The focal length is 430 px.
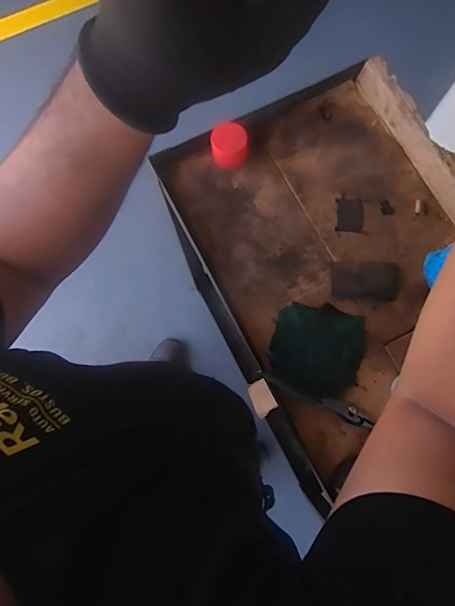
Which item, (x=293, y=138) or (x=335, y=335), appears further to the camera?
(x=293, y=138)

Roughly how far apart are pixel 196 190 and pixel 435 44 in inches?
19.81

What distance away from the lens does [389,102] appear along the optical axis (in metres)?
0.788

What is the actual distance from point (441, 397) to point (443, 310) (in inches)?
2.31

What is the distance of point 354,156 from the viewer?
2.602ft

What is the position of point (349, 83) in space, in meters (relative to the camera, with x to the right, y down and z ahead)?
(0.237, -0.428, 0.828)

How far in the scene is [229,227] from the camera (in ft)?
2.530

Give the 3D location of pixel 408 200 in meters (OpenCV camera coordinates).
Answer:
(0.332, -0.187, 0.780)

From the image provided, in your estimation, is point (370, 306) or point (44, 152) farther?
point (370, 306)

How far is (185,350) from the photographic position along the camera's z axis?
5.135 ft

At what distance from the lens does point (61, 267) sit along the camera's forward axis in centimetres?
37.4

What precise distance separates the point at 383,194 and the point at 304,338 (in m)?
0.310

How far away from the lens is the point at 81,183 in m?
0.276

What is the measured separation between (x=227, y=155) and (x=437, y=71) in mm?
445

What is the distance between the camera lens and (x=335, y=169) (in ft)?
2.584

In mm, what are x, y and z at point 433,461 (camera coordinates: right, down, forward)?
(128, 99, 264)

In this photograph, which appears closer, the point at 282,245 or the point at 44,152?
the point at 44,152

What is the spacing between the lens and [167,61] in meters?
0.189

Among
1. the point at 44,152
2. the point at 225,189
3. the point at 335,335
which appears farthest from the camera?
the point at 225,189

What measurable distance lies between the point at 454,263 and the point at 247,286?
1.547 feet

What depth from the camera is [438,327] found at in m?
0.295

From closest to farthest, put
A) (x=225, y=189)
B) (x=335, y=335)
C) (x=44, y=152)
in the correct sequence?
(x=44, y=152) < (x=335, y=335) < (x=225, y=189)

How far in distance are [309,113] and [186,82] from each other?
68.8 cm
